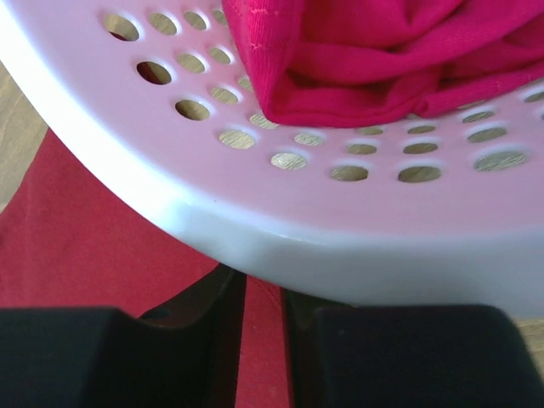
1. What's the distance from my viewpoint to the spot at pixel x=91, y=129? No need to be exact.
About 2 inches
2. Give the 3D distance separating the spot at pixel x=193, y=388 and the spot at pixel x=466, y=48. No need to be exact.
About 4 inches
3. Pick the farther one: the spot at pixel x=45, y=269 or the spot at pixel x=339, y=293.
The spot at pixel x=45, y=269
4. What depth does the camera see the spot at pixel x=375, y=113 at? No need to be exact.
About 3 inches
